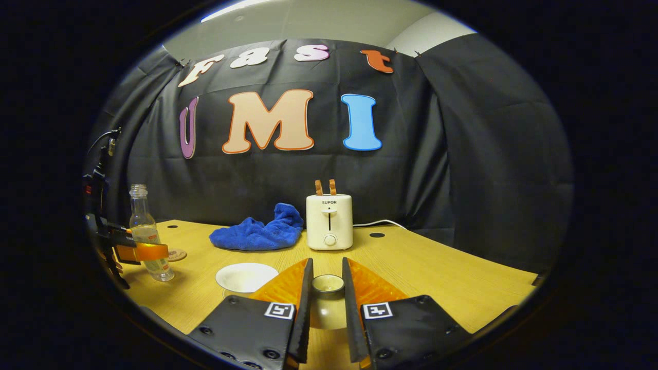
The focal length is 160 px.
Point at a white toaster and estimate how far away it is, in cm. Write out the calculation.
Position in the image: (327, 207)
Edge pixels: (306, 222), (352, 221)
Size in pixels = √((352 - 306)² + (222 - 221)²) = 46 px
Physical size ≈ 12.8 cm
Distance from the camera = focal length × physical size / size in pixels = 160 × 12.8 / 46 = 44.5 cm
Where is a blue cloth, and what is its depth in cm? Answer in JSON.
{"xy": [250, 235], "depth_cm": 43.8}
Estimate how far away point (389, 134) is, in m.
0.67
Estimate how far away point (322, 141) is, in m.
0.64
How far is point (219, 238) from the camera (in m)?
0.39
